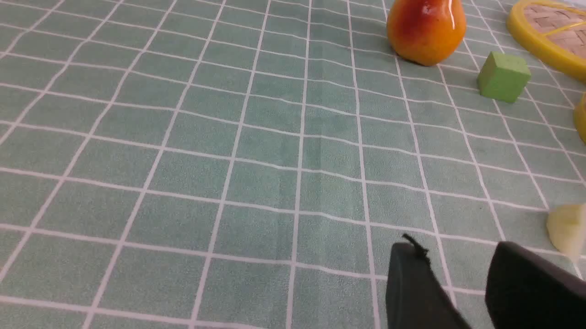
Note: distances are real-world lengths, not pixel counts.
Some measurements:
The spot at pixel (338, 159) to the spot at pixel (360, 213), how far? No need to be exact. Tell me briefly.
Just about 2 in.
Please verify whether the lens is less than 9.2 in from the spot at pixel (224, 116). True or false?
false
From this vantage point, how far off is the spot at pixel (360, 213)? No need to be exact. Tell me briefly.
The camera is 11 in from the spot at pixel (360, 213).
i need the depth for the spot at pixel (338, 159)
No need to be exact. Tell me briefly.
About 12 in.
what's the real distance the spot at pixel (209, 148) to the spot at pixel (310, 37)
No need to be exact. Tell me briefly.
approx 8 in
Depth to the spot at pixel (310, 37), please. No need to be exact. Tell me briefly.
18 in, roughly.
